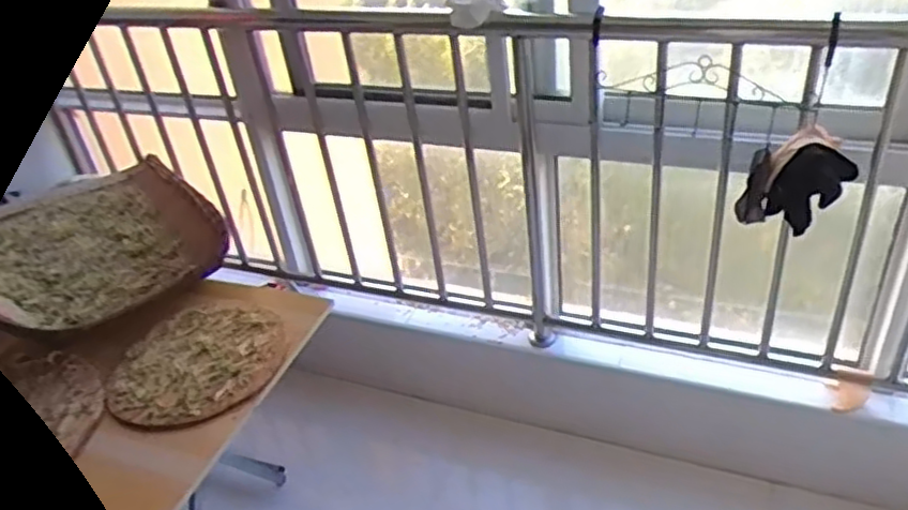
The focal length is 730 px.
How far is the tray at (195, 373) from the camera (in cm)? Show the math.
Endpoints: (106, 409), (282, 321)
Actual size ≈ 39.6 cm
Apparent size = √((282 − 106)² + (409 − 321)²) = 197 px
Distance = focal length × actual size / apparent size = 730 × 39.6 / 197 = 146.7 cm
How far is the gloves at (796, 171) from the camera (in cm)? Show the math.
Endpoints: (829, 133), (740, 223)
Actual size ≈ 23.5 cm
Apparent size = √((829 − 740)² + (223 − 133)²) = 127 px
Distance = focal length × actual size / apparent size = 730 × 23.5 / 127 = 135.1 cm
